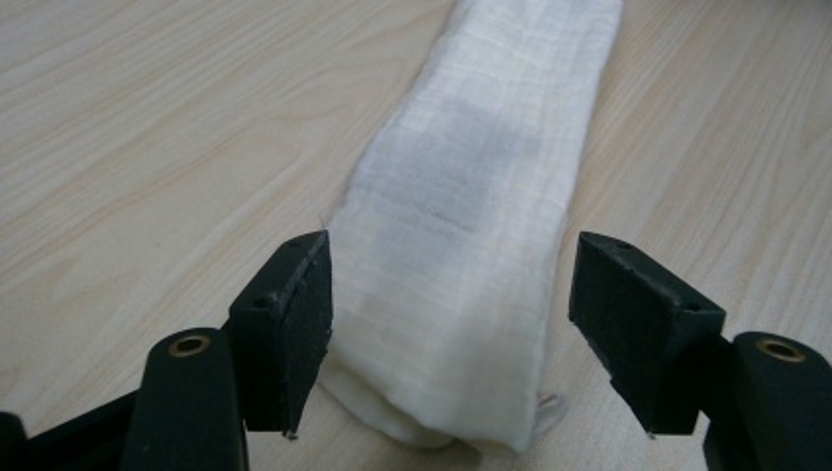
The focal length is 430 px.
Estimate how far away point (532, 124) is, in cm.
18.3
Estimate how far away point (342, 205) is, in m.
0.162
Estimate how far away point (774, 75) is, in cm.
20.1
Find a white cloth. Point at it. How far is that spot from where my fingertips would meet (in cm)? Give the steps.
Where the fingertips would meet: pixel (452, 263), depth ≈ 11.4 cm
White cloth: pixel (446, 224), depth ≈ 15.9 cm
Forward = object depth - fingertip depth = 15.9 - 11.4 = 4.5 cm
Right of the fingertips ≈ 0.2 cm
Down from the fingertips ≈ -1.2 cm
Distance = √(forward² + right² + down²) = √(4.5² + 0.2² + (-1.2)²) = 4.7 cm
